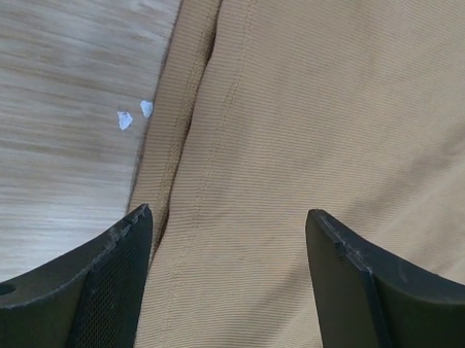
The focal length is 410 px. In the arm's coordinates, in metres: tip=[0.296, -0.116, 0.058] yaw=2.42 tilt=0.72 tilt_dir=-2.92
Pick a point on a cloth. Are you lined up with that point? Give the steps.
Cloth: at (367, 69)
Going straight down, the gripper lands at: (186, 178)
Offset right in the picture ~ 0.104 m
Offset up in the picture ~ 0.046 m
Picture right, in the arm's axes = (cos(yaw), sin(yaw)) = (cos(2.42), sin(2.42)) = (-0.751, 0.661)
Picture up, in the arm's axes = (-sin(yaw), cos(yaw)) = (-0.661, -0.751)
Move = offset right * picture right + offset up * picture up = 0.104 * (-0.751, 0.661) + 0.046 * (-0.661, -0.751) = (-0.109, 0.034) m
Target = tip + move = (0.296, -0.116) + (-0.109, 0.034) = (0.187, -0.082) m
Distance to move = sqrt((-0.109)**2 + 0.034**2) = 0.114 m
Lined up (within 0.02 m)? 0.114 >= 0.02, so no
